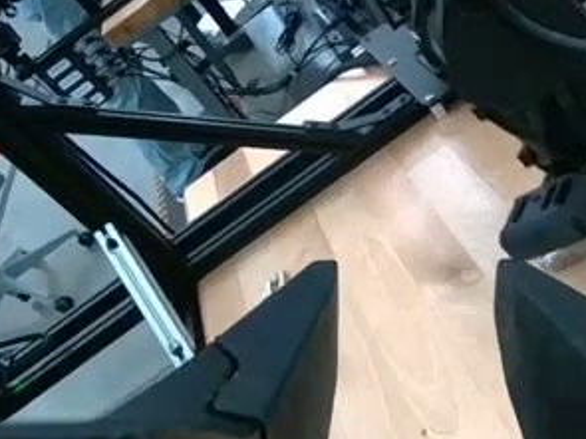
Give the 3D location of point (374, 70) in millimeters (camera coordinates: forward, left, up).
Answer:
(731, -95, 172)

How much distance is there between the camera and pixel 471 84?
306mm

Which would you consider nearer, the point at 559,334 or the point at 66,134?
the point at 559,334

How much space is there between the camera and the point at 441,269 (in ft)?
1.583

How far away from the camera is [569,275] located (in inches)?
16.12

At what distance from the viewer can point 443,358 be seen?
43.0 cm

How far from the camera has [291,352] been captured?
0.241 feet

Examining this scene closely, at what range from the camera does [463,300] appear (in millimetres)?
450

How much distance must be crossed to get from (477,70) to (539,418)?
242 millimetres

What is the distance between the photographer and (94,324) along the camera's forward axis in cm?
69.4

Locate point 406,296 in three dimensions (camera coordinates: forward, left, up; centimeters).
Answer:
(48.6, -8.6, -5.8)

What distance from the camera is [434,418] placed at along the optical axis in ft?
1.330

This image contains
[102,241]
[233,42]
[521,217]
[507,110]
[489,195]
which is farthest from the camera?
[233,42]

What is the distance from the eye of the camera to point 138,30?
1.746 metres

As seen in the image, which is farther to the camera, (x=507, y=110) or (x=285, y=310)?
(x=507, y=110)

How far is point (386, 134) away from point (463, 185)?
0.125 meters

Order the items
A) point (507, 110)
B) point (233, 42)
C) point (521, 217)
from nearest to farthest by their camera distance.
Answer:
point (507, 110), point (521, 217), point (233, 42)

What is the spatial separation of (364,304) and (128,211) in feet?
0.816

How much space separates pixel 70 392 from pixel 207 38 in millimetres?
2705

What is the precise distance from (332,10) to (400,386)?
8.271 ft

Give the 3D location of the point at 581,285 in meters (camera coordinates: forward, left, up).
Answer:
(0.401, -0.185, -0.042)

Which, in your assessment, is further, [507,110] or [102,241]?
[102,241]

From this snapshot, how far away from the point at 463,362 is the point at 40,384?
461mm
